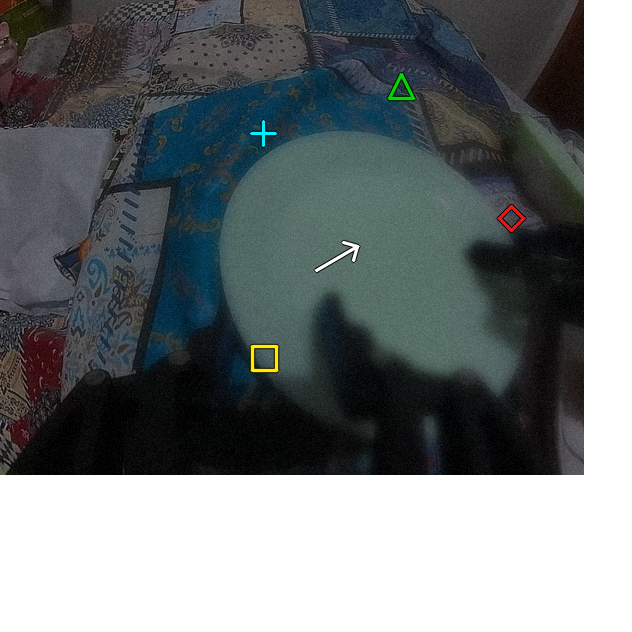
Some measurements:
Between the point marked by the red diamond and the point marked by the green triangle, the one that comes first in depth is the point marked by the red diamond.
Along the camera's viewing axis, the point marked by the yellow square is 10.1 cm out.
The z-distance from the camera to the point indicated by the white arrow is 15.0 cm.
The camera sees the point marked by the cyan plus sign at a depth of 17.9 cm.
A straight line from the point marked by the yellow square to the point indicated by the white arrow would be 7.7 cm long.
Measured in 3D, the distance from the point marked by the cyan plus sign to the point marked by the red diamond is 20.6 cm.
